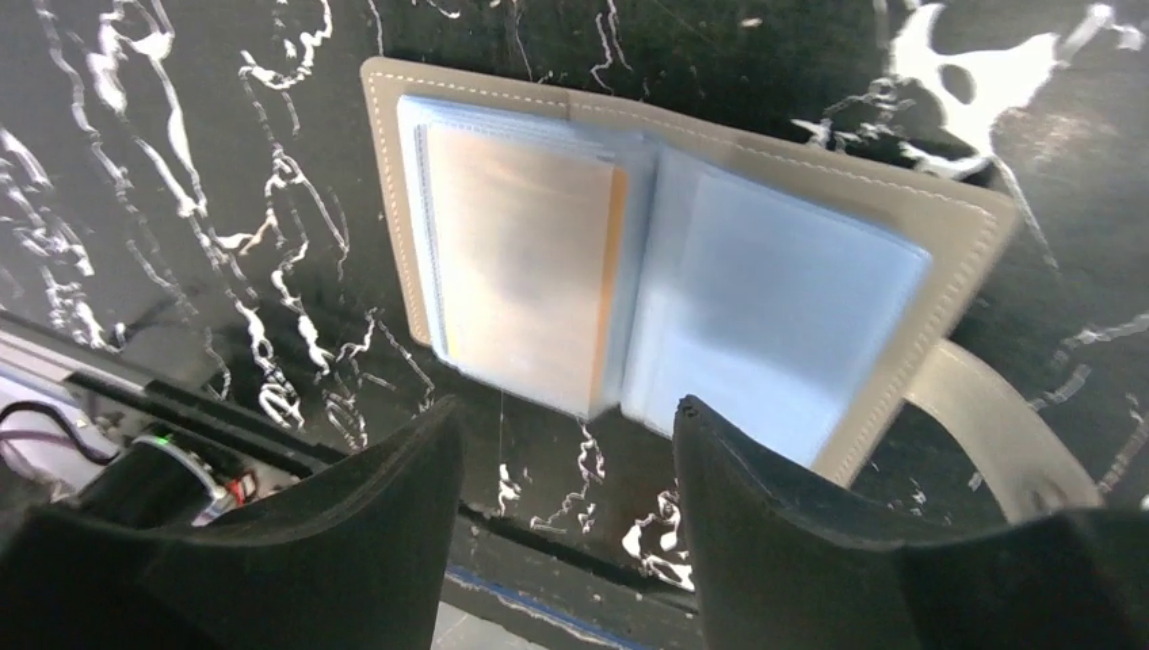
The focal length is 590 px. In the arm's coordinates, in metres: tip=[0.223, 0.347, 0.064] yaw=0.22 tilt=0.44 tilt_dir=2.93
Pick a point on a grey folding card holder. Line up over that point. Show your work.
Grey folding card holder: at (652, 256)
Where the gripper would land: (610, 331)
Error right in the image ~ 0.010 m
Error up in the image ~ 0.025 m
Image right, in the arm's axes = (cos(yaw), sin(yaw)) = (cos(0.22), sin(0.22)) = (0.976, 0.218)
Image up, in the arm's axes = (-sin(yaw), cos(yaw)) = (-0.218, 0.976)
Move = error right * image right + error up * image up = 0.010 * (0.976, 0.218) + 0.025 * (-0.218, 0.976) = (0.004, 0.027) m
New position = tip + move = (0.223, 0.347) + (0.004, 0.027) = (0.227, 0.374) m
Length of the move = sqrt(0.004**2 + 0.027**2) = 0.027 m
Lined up already (within 0.02 m)? 0.027 >= 0.02, so no
